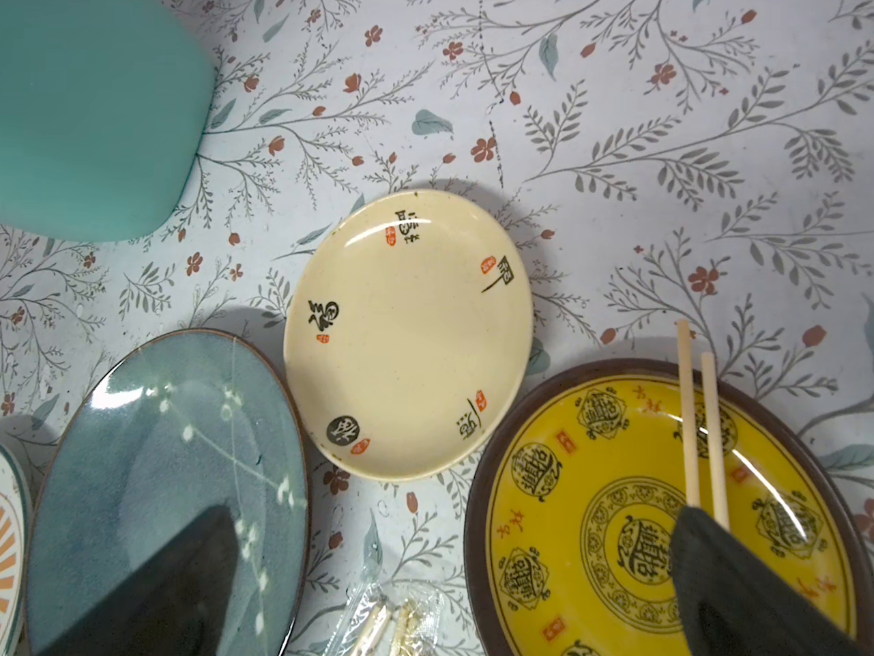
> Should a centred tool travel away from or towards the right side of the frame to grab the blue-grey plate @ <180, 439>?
away from
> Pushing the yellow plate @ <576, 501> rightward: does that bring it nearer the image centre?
no
